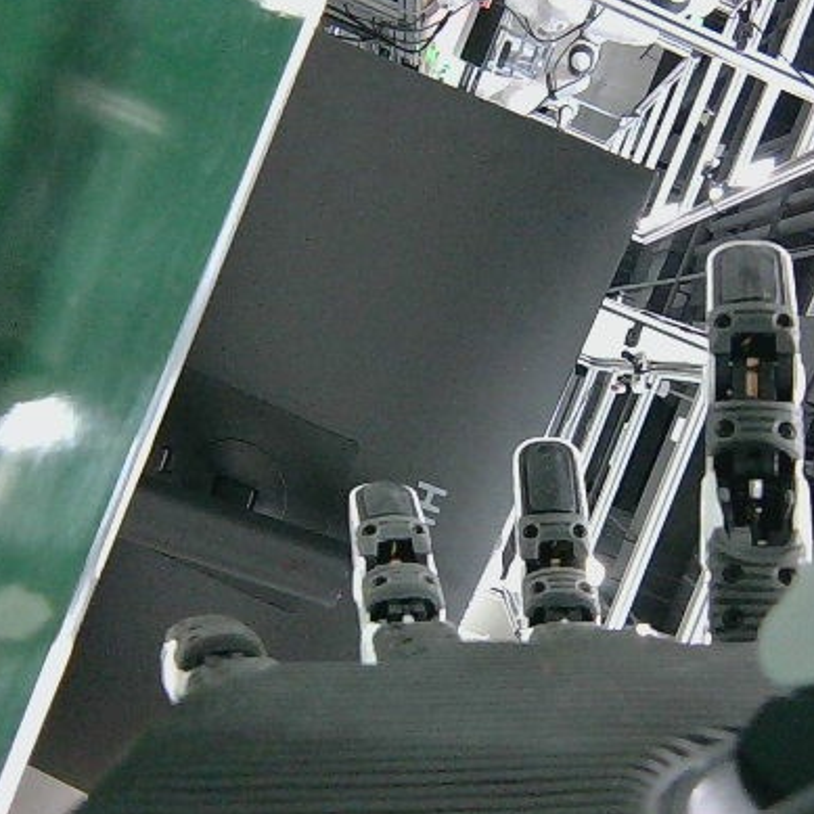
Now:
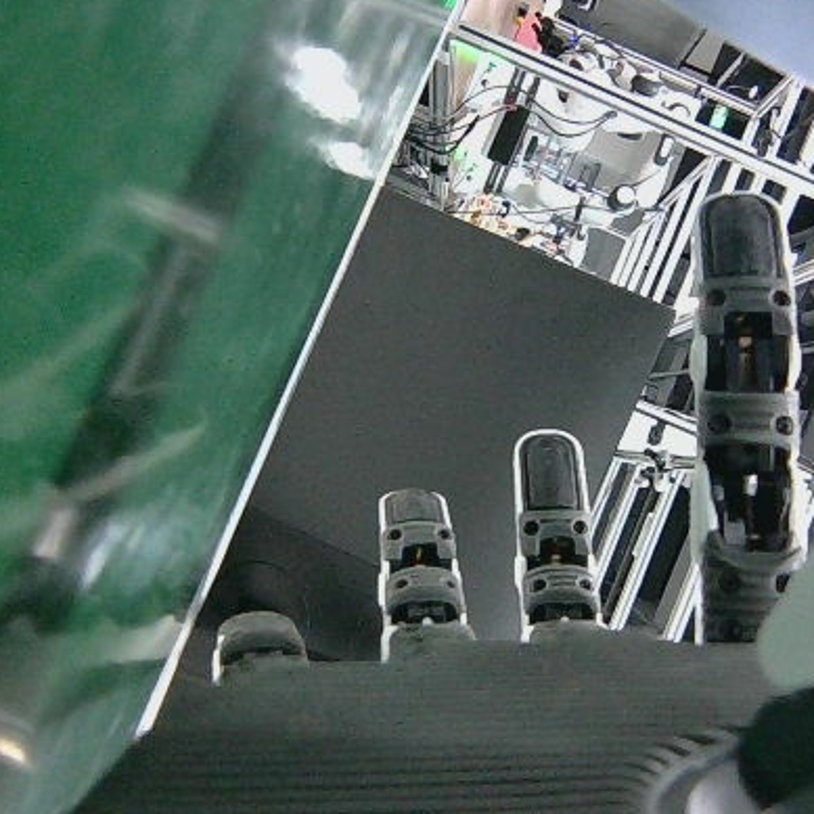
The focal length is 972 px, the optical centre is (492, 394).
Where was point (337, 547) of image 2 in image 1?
[309, 420]
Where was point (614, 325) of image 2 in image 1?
[594, 187]
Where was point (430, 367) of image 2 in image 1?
[404, 235]
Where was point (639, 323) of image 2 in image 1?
[620, 185]
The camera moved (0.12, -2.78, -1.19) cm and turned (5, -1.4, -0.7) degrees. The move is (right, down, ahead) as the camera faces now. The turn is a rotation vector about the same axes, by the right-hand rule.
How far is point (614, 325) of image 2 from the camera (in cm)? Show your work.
Match in image 1: (594, 187)
Lens distortion: small
With the camera's turn undone = (594, 187) rotated by (-5, 1.4, 0.7) degrees = (618, 275)
Shift in y = 275 − 325 = -50 px
Pixels from centre = 275 − 394 = -119 px
Depth = (focal length × move down − pixels from centre × move ahead) / shift = (972 × (-2.78) − (-119) × (-1.19)) / (-50) = (-2702.16 − 141.61) / (-50) = -2843.77 / (-50) = 56.9 cm
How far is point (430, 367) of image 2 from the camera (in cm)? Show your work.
Match in image 1: (404, 235)
Lens distortion: small
With the camera's turn undone = (404, 235) rotated by (-5, 1.4, 0.7) degrees = (430, 320)
Shift in y = 320 − 367 = -47 px
Pixels from centre = 320 − 394 = -74 px
Depth = (focal length × move down − pixels from centre × move ahead) / shift = (972 × (-2.78) − (-74) × (-1.19)) / (-47) = (-2702.16 − 88.06) / (-47) = -2790.22 / (-47) = 59.4 cm
